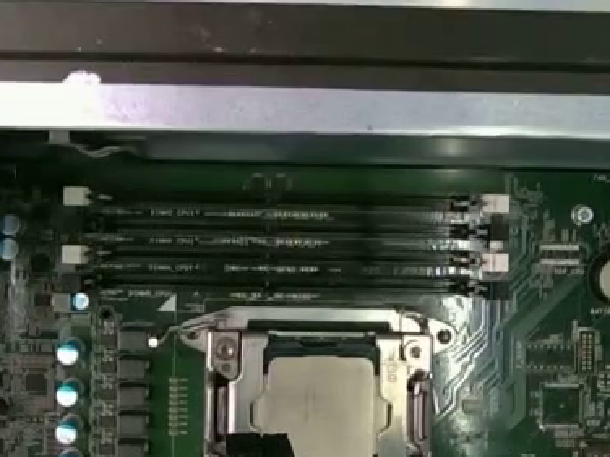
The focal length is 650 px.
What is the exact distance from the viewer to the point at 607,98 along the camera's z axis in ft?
0.319

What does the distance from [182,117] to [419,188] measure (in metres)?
0.168

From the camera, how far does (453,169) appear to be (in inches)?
9.78

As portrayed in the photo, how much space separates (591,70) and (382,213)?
0.492 ft

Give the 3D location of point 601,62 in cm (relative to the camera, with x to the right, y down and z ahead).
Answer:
(4.2, -2.4, 9.6)

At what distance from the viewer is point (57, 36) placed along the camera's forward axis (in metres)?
0.087

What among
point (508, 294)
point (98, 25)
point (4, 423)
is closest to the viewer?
point (98, 25)

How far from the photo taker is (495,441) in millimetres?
254

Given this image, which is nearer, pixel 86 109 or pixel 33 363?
pixel 86 109

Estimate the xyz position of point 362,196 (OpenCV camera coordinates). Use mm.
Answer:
(21, -12, 244)

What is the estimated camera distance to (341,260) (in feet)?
0.798

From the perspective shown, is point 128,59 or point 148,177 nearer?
point 128,59

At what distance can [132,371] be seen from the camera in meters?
0.229

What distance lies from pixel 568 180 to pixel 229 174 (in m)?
0.128

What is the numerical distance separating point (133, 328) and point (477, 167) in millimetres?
141

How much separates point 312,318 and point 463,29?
0.161 m

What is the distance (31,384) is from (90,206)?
2.79 inches

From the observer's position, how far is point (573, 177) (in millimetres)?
257

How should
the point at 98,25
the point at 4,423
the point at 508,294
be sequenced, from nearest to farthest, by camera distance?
1. the point at 98,25
2. the point at 4,423
3. the point at 508,294

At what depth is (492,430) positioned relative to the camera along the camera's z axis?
0.832 ft

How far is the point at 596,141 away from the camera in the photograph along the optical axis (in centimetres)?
9.9

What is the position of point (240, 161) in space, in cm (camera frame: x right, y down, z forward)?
(-2.4, -2.5, 23.8)

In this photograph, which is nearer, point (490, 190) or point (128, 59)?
point (128, 59)
